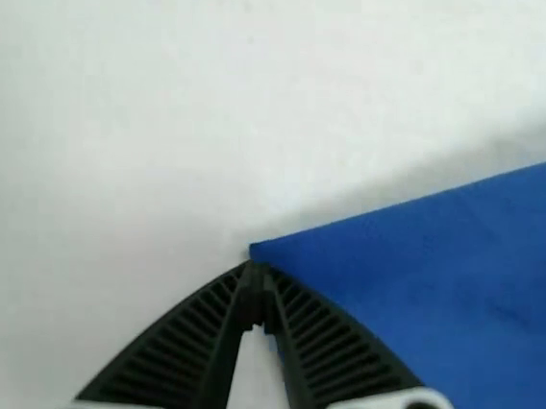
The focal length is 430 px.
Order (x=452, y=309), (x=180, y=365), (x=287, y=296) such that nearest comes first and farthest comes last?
(x=180, y=365)
(x=287, y=296)
(x=452, y=309)

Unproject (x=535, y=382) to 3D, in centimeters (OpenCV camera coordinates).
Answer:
(8.7, 5.9, 14.0)

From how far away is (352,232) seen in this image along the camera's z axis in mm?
129

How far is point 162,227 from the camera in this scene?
0.132 meters

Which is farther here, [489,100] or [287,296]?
[489,100]

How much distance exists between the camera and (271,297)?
0.115 metres

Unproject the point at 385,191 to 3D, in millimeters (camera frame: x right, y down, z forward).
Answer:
(36, -4, 136)

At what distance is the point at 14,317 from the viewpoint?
132 mm

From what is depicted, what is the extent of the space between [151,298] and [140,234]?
2.0 centimetres

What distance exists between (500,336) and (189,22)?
0.137m

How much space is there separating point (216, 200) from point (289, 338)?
0.172 feet

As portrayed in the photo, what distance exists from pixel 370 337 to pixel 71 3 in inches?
4.80

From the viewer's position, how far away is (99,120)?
13.0 cm

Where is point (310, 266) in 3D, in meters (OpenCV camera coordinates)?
(0.011, 0.019, 0.132)

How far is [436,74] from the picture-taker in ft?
0.440

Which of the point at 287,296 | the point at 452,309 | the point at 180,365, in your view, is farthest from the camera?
the point at 452,309

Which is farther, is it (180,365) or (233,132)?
(233,132)

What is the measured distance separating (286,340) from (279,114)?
0.224ft

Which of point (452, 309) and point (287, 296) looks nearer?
point (287, 296)

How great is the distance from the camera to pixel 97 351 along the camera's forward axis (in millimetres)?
134

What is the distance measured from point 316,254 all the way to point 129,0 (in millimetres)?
92

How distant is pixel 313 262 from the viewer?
0.131 m

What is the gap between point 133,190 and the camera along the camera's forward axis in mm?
131
